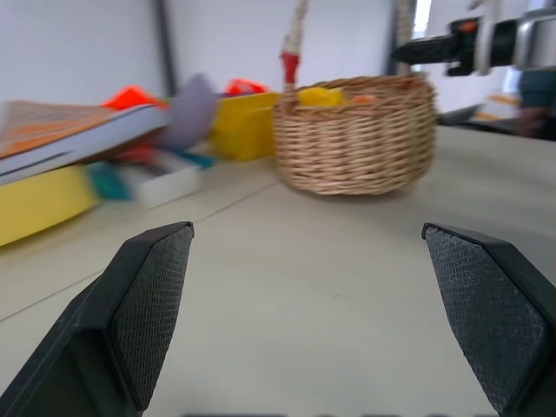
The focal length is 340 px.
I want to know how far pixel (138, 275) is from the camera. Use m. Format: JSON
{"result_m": 0.067}

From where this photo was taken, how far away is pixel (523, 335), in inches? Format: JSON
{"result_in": 2.5}

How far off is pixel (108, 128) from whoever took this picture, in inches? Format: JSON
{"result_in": 14.6}

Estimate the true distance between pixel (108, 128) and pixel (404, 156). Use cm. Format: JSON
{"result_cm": 32.2}

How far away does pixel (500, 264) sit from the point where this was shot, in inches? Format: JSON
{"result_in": 2.8}

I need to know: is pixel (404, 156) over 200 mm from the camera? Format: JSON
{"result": true}

